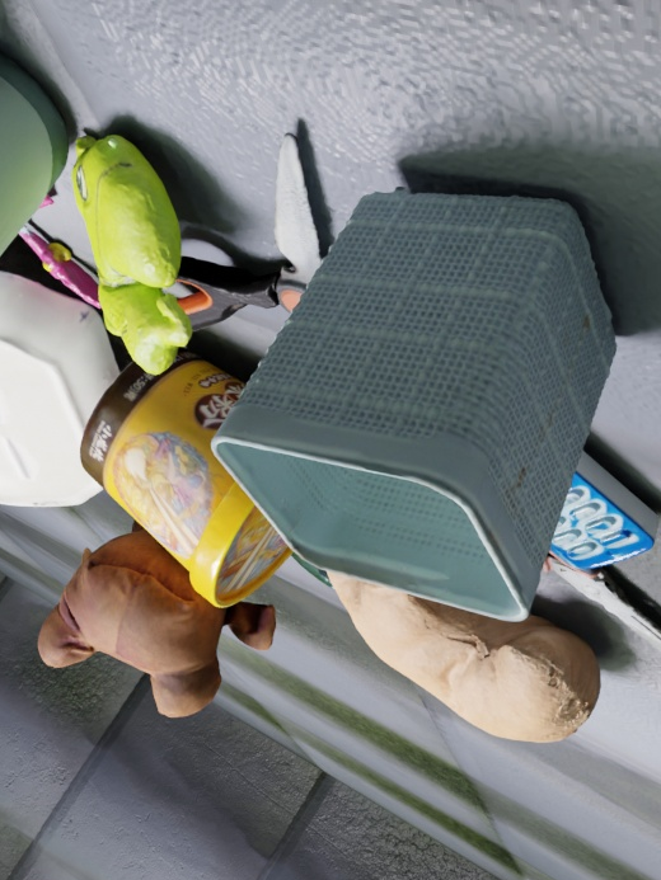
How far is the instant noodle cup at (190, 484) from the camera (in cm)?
66.0
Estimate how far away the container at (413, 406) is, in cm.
38.4
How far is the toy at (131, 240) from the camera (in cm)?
50.8
